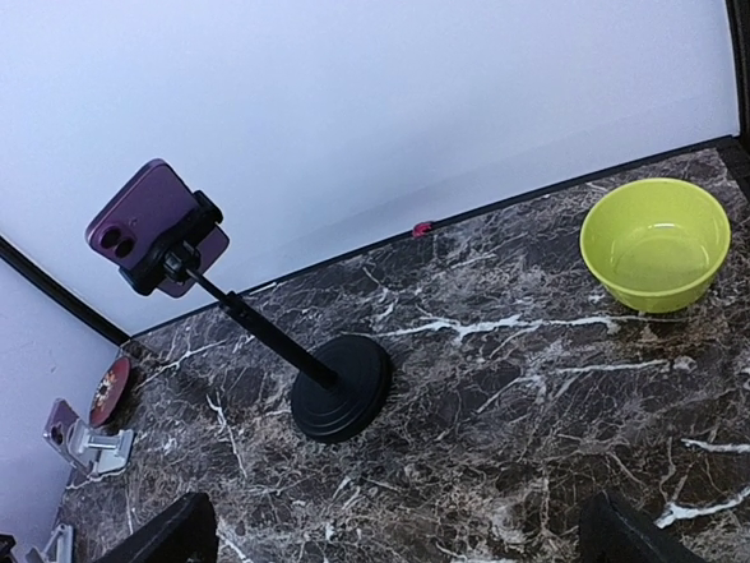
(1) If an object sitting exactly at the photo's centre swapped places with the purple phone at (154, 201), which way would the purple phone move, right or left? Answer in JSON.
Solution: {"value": "right"}
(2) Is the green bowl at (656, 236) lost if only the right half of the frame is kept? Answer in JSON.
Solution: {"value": "no"}
